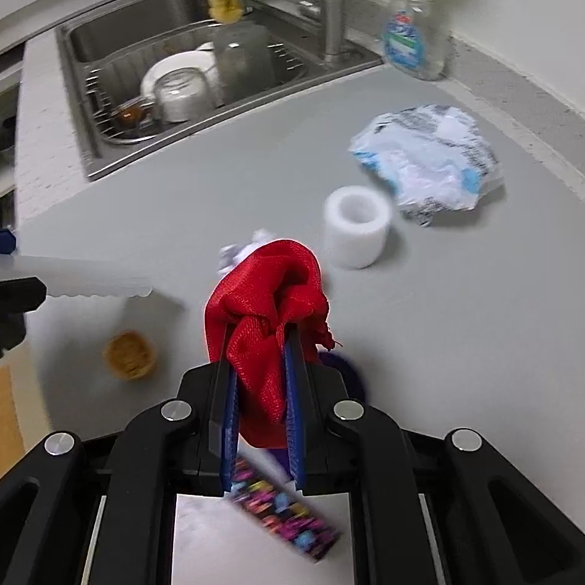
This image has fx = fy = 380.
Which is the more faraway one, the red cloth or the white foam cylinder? white foam cylinder
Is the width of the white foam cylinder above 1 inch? yes
